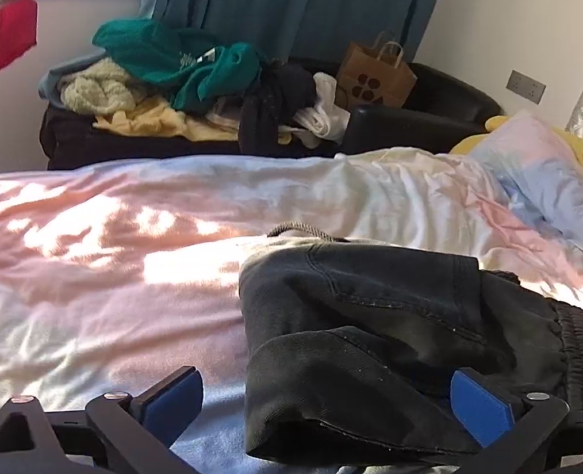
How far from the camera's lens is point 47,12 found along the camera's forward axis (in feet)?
4.123

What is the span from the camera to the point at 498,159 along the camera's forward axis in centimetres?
100.5

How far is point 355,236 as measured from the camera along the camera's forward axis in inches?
23.80

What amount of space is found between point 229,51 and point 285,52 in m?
0.477

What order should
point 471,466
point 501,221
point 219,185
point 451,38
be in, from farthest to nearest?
point 451,38 → point 501,221 → point 219,185 → point 471,466

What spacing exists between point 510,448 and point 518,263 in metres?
0.682

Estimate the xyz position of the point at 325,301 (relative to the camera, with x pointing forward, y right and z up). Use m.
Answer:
(0.349, 0.028, -0.053)

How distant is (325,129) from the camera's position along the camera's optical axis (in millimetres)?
1296

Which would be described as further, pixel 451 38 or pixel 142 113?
pixel 451 38

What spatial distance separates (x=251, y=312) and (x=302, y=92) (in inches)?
44.68

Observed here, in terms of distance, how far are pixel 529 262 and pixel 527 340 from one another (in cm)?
40.0

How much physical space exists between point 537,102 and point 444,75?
464 mm

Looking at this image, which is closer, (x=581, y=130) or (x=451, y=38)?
(x=581, y=130)

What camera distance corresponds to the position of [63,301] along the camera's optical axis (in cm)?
37.9

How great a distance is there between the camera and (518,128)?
104.9cm

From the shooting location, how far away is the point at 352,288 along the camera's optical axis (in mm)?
362

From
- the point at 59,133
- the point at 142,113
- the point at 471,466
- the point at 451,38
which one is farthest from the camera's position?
the point at 451,38

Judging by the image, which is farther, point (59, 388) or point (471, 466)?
point (59, 388)

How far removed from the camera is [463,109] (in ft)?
5.235

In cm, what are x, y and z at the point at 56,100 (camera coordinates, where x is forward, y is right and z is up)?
(121.5, -78.3, 46.1)

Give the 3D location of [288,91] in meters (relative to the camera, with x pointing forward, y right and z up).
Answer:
(1.325, -0.016, 0.470)

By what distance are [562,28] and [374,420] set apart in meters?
1.650

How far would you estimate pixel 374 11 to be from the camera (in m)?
1.756
